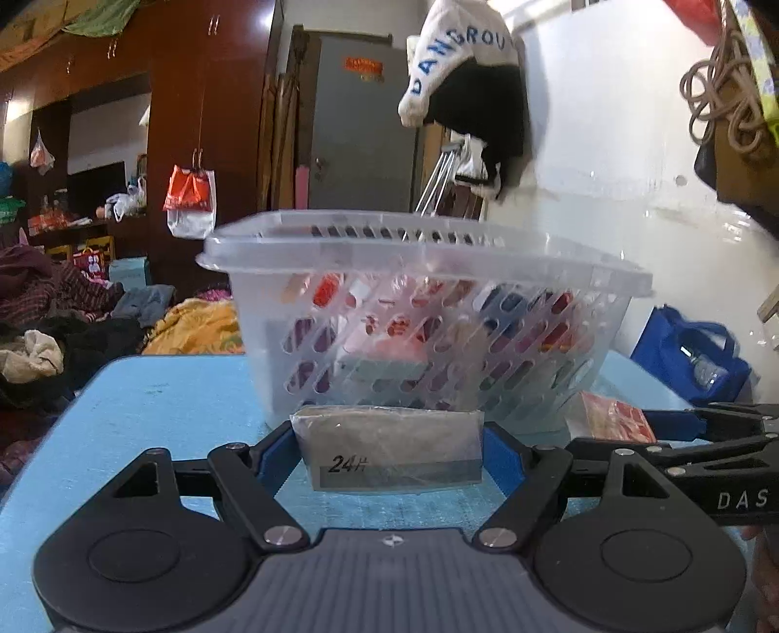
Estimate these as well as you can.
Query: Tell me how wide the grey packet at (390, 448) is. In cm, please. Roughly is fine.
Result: 3 cm
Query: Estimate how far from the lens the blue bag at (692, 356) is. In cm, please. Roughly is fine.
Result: 51 cm
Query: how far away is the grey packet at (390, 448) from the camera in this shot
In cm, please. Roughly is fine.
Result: 13 cm
